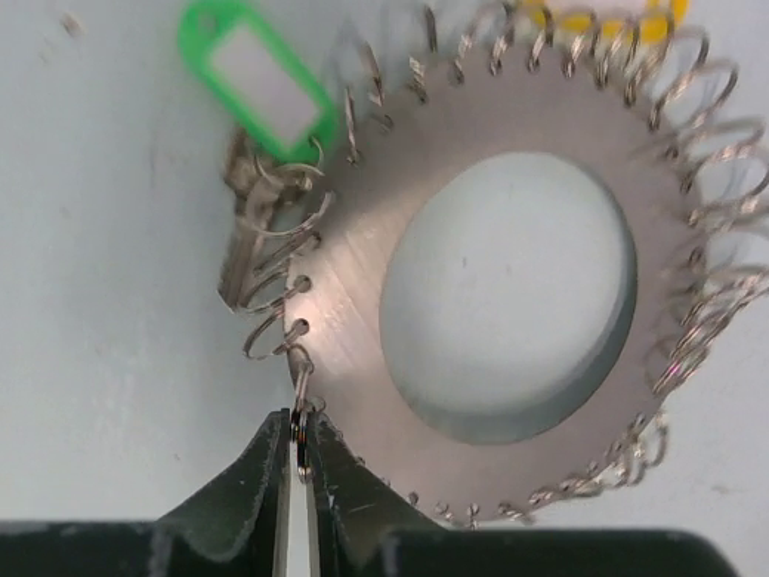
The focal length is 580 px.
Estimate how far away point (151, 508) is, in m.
0.192
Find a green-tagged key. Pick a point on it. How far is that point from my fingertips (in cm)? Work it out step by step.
Where the fingertips would meet: at (297, 424), depth ≈ 14.9 cm
Green-tagged key: at (231, 48), depth ≈ 13.6 cm
Forward = object depth − fingertip depth = 13.6 − 14.9 = -1.3 cm
Right of the fingertips ≈ -1.6 cm
Down from the fingertips ≈ -9.0 cm
Straight-line distance = √(forward² + right² + down²) = √((-1.3)² + (-1.6)² + (-9.0)²) = 9.2 cm
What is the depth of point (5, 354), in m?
0.170
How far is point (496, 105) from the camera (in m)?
0.159
